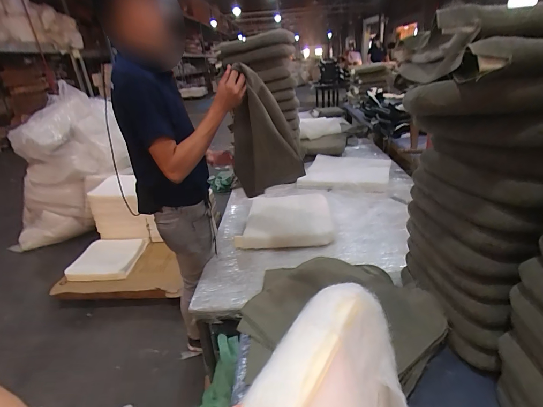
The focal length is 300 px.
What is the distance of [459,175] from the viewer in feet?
2.626

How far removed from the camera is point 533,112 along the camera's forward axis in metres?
0.531

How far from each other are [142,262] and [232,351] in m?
1.530

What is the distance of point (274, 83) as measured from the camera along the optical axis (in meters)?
1.787

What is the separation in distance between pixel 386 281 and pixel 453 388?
411 mm

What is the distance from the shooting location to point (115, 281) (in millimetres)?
2050

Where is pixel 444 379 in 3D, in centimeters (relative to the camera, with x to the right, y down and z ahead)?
(43.1, 43.9, 75.9)

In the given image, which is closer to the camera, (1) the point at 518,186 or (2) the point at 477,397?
(1) the point at 518,186

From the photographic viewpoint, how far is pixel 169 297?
78.30 inches

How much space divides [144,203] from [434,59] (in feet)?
3.533

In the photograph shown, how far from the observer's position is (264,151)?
1.064 metres

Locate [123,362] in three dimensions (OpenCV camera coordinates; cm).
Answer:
(-80.2, 86.3, 165.1)

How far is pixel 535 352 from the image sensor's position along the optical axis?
585mm

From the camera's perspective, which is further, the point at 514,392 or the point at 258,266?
the point at 258,266

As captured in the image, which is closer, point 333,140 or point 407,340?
point 407,340

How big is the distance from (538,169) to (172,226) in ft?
3.610

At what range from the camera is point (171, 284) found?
78.41 inches

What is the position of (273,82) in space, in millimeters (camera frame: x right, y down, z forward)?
(14, -701, 1769)

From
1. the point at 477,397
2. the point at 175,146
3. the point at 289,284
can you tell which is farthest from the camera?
the point at 289,284

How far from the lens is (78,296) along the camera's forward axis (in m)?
2.087

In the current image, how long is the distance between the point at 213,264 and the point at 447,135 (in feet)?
3.244

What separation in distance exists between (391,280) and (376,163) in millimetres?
1169

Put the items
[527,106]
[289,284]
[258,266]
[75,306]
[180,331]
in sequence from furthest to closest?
[75,306]
[180,331]
[258,266]
[289,284]
[527,106]
